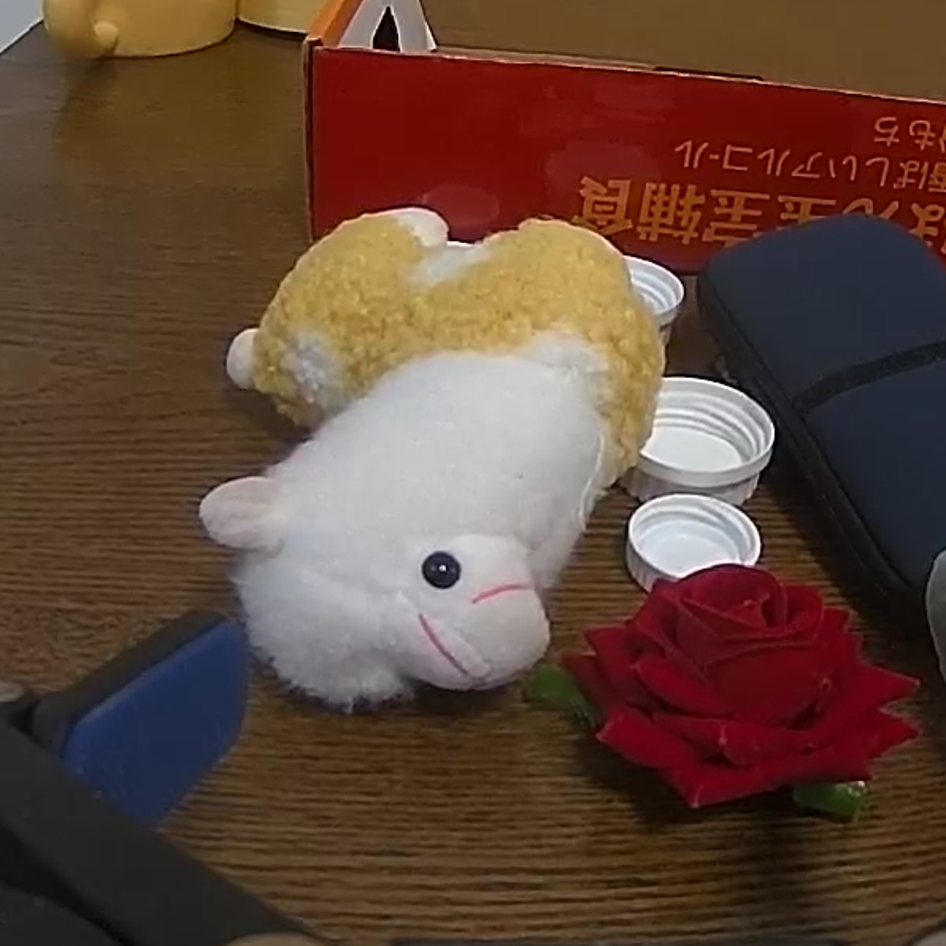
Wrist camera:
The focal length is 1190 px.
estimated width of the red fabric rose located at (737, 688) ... 2.1 in
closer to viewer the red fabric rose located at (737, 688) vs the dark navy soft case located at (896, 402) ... the red fabric rose
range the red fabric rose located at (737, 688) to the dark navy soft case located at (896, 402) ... 4.1 in
